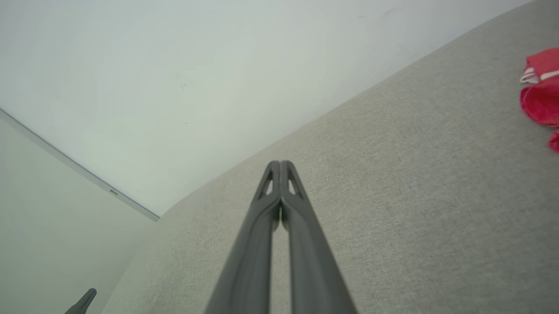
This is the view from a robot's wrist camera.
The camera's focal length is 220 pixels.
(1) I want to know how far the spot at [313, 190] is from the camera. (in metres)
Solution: Around 0.291m.
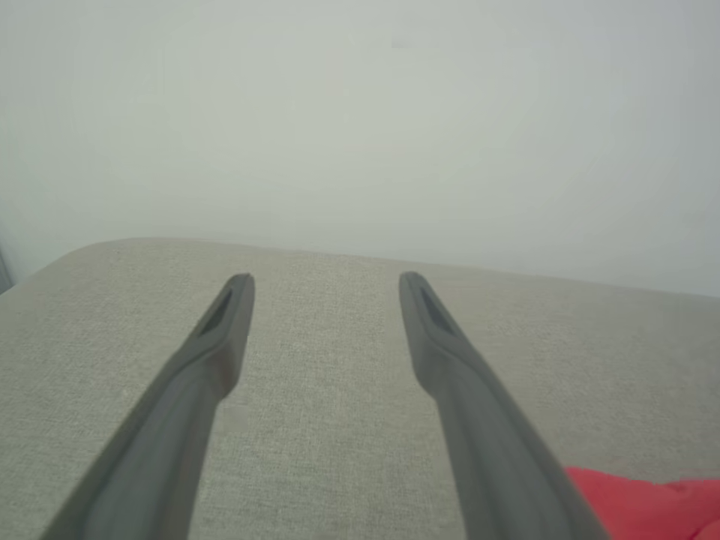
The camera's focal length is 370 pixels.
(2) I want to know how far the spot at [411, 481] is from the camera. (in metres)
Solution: Around 0.217m.
